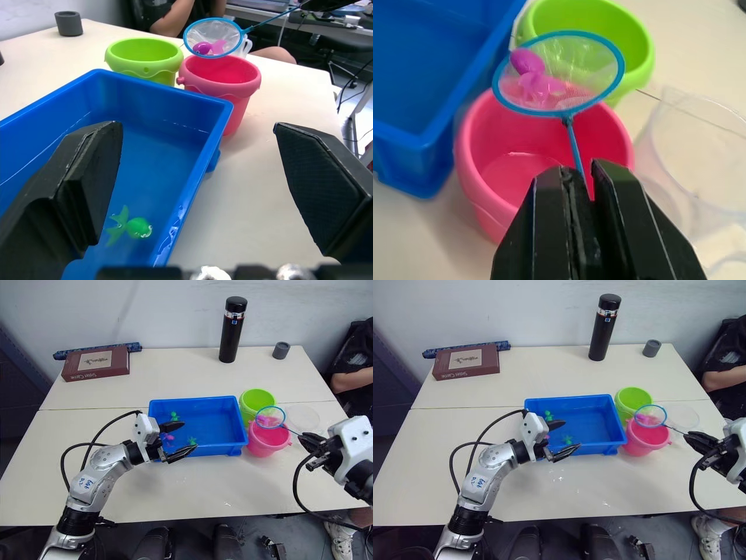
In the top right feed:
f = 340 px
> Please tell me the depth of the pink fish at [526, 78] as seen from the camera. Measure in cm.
I'd say 20.8 centimetres.
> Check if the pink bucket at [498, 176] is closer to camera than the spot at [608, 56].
no
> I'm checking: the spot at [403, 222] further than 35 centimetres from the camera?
no
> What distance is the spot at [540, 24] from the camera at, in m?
The depth is 0.320 metres.
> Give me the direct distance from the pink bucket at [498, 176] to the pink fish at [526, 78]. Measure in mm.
It comes to 98 millimetres.
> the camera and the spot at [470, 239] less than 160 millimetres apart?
no
